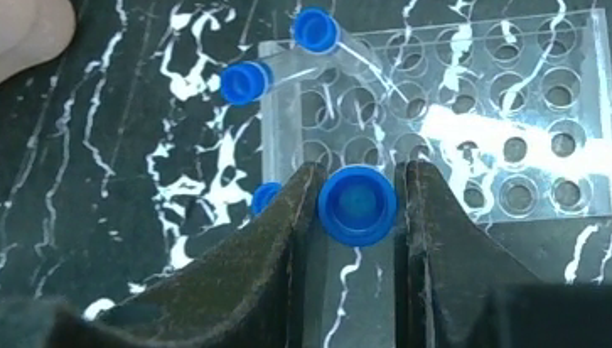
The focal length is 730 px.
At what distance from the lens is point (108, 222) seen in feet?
1.111

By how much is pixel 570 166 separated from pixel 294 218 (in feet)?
0.645

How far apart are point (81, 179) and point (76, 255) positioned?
0.109ft

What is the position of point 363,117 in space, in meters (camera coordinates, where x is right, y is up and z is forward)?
(0.025, 0.024, 0.305)

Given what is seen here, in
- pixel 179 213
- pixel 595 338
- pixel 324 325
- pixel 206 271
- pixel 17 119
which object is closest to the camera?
pixel 595 338

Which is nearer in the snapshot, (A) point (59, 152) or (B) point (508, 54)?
(B) point (508, 54)

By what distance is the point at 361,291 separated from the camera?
30.5 centimetres

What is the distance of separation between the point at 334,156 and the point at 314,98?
0.085 ft

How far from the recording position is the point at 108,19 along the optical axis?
1.129 ft

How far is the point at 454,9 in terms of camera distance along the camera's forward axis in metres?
0.299

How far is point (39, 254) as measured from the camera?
0.348m

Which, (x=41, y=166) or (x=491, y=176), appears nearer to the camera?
(x=491, y=176)

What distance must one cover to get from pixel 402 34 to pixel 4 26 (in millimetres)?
156

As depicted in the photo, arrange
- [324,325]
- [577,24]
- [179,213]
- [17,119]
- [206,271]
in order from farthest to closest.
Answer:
[17,119] → [179,213] → [324,325] → [577,24] → [206,271]

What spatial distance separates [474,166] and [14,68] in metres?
0.206

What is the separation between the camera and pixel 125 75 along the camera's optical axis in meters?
0.340

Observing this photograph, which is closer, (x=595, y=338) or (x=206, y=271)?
(x=595, y=338)

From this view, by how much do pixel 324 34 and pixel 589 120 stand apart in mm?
114

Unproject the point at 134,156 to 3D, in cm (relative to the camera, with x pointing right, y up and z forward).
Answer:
(-7.5, 0.9, 33.7)

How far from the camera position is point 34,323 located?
4.2 cm

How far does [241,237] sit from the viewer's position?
10.4 centimetres

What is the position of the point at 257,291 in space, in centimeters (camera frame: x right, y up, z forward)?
(-0.5, -1.3, 8.6)

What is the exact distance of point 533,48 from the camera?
0.942 feet
